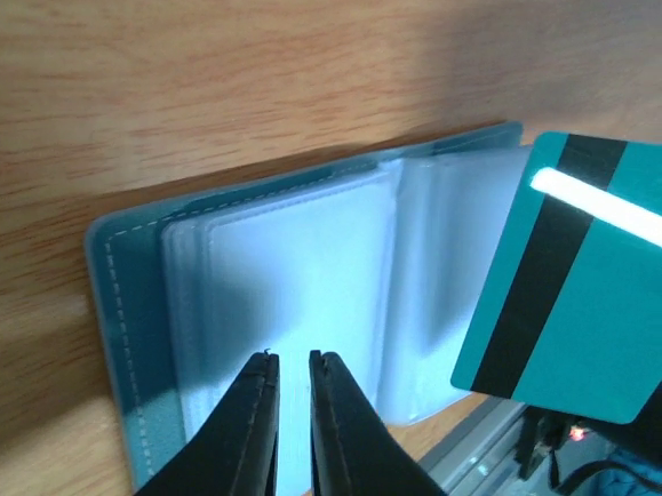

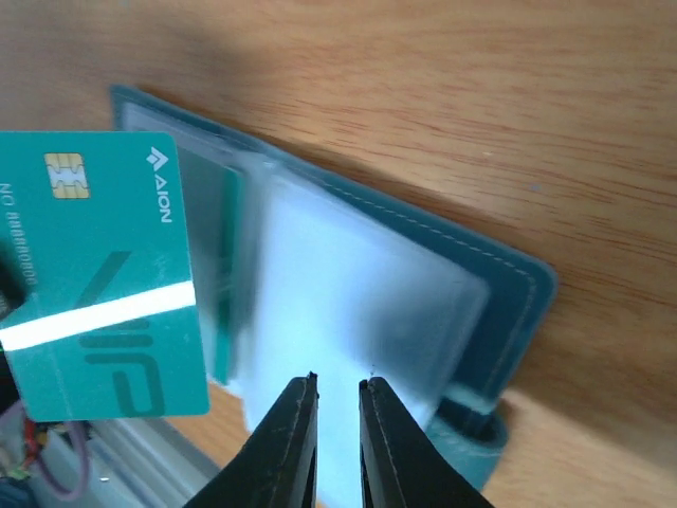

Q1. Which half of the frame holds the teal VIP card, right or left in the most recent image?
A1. left

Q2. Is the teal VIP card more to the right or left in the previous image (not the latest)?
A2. right

